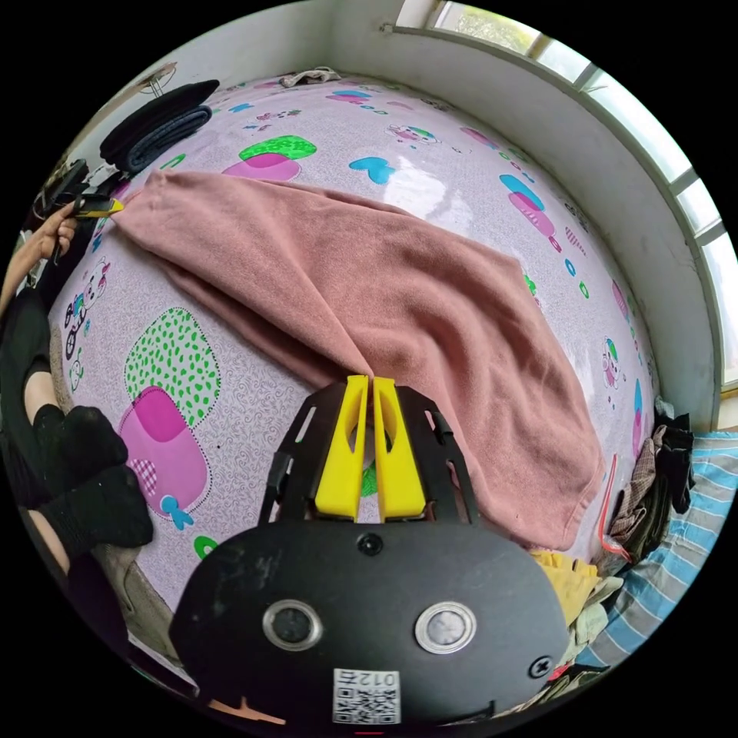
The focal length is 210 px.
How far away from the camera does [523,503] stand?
20.5 centimetres

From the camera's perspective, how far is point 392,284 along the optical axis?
215mm

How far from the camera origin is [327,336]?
7.15 inches

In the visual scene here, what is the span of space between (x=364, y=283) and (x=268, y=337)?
11.2 centimetres

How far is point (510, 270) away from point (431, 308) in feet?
0.433

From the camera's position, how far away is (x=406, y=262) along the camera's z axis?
218 mm

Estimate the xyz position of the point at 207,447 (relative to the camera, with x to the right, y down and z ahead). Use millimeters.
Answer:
(-173, 74, 183)

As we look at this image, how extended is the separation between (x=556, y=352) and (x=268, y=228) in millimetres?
389

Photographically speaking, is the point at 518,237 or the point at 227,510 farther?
the point at 518,237

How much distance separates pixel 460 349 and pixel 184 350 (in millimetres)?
306

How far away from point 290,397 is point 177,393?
0.449 feet

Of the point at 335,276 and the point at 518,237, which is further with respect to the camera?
the point at 518,237

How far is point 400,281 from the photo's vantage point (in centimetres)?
21.6

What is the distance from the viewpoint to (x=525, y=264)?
0.296m

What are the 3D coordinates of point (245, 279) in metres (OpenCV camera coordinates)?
(-0.125, -0.098, 0.182)

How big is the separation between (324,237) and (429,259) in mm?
122

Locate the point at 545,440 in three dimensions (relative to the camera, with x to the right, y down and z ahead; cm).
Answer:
(22.2, 8.0, 21.3)

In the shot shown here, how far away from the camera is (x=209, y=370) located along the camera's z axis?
19.2 centimetres

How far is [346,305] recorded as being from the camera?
0.686ft

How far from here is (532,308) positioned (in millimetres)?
225
